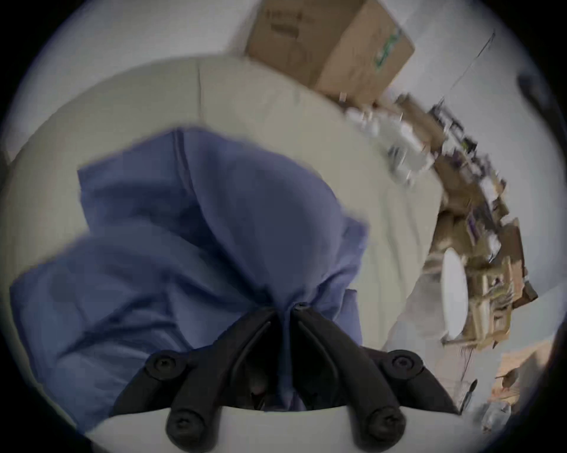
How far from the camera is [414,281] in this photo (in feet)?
0.733

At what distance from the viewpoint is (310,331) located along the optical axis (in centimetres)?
6.8

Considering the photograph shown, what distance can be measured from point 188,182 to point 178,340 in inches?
6.36

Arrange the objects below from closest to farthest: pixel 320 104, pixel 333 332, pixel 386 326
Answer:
pixel 333 332
pixel 386 326
pixel 320 104

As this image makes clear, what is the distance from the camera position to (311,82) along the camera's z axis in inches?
17.59

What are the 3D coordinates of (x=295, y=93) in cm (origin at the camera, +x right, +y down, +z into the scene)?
(3.4, -39.4, 39.3)

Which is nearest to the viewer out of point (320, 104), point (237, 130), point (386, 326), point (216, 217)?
point (216, 217)

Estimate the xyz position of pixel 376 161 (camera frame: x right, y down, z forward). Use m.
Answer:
(0.227, -0.160, 0.350)

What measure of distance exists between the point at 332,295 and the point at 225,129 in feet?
0.906

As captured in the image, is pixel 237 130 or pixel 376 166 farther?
pixel 376 166

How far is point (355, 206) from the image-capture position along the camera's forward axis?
0.244m

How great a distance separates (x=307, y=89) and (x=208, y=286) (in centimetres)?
64.3

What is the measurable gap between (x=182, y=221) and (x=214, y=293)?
7.9 cm

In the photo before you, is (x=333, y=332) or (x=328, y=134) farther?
(x=328, y=134)

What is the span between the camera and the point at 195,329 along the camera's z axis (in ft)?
0.380

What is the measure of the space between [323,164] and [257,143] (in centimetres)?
11.3

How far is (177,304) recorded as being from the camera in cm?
12.0

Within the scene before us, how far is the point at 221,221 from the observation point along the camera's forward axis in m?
0.147

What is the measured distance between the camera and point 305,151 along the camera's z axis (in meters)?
0.266

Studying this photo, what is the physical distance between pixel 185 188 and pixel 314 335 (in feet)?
0.599

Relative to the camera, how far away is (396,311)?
0.187 meters

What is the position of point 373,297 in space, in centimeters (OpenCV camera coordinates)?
(11.4, 8.9, 18.4)

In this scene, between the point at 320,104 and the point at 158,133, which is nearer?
the point at 158,133
